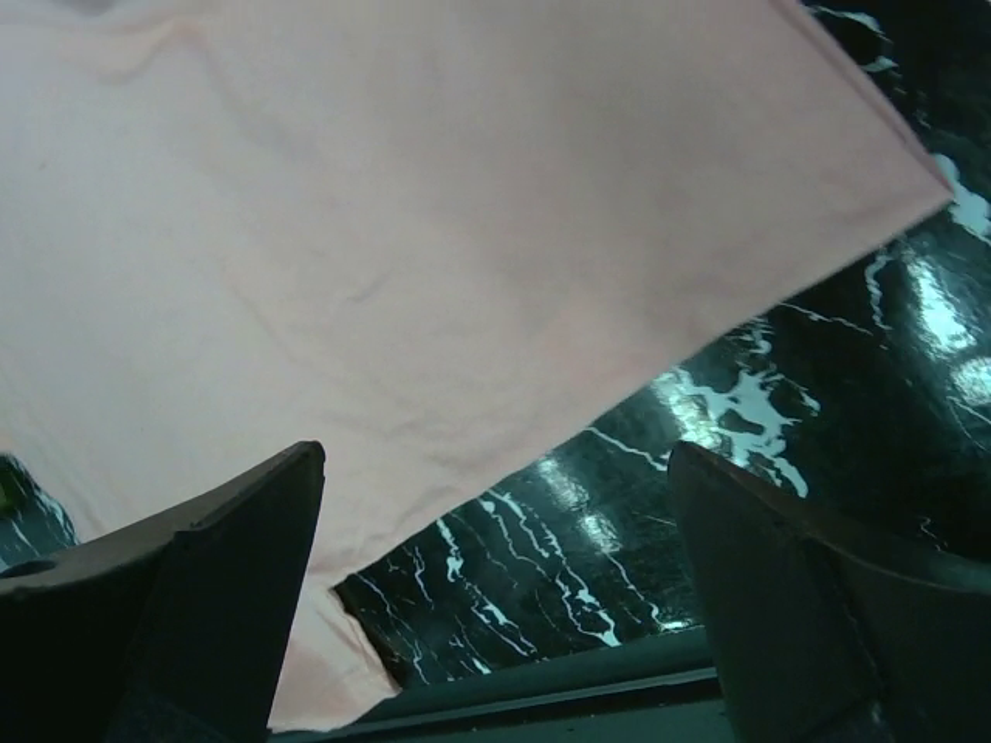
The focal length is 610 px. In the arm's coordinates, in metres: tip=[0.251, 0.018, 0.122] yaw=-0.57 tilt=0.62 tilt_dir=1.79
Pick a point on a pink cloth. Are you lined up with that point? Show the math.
Pink cloth: pixel (408, 232)
Spot straight below the gripper: (625, 317)
Error right in the picture ≈ -0.098 m
Error up in the picture ≈ 0.025 m
Picture right, in the arm's axes = (cos(yaw), sin(yaw)) = (cos(-0.57), sin(-0.57)) = (0.842, -0.540)
Picture up, in the arm's axes = (-sin(yaw), cos(yaw)) = (0.540, 0.842)
Move = error right · picture right + error up · picture up = -0.098 · (0.842, -0.540) + 0.025 · (0.540, 0.842) = (-0.069, 0.074) m
New position = tip + move = (0.251, 0.018) + (-0.069, 0.074) = (0.182, 0.092) m
Distance to move = √((-0.069)² + 0.074²) = 0.101 m
Lined up (within 0.02 m)? 0.101 ≥ 0.02, so no
